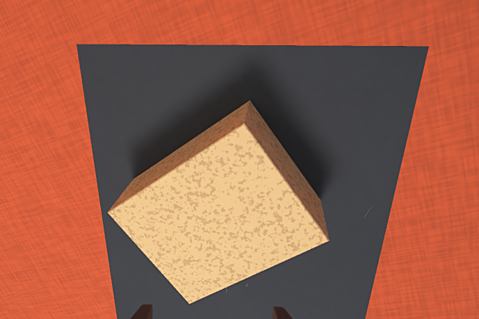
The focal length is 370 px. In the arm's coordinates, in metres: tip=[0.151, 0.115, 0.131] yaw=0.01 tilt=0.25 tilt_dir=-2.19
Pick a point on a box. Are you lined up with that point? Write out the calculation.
Box: at (222, 207)
Where the gripper would land: (255, 96)
Offset right in the picture ≈ -0.019 m
Offset up in the picture ≈ -0.068 m
Picture right, in the arm's axes = (cos(yaw), sin(yaw)) = (cos(0.01), sin(0.01)) = (1.000, 0.010)
Picture up, in the arm's axes = (-sin(yaw), cos(yaw)) = (-0.010, 1.000)
Move = offset right * picture right + offset up * picture up = -0.019 * (1.000, 0.010) + (-0.068) * (-0.010, 1.000) = (-0.018, -0.068) m
Target = tip + move = (0.151, 0.115) + (-0.018, -0.068) = (0.133, 0.047) m
Length of the move = sqrt((-0.018)^2 + (-0.068)^2) = 0.070 m
Lined up (within 0.02 m)? 0.070 >= 0.02, so no
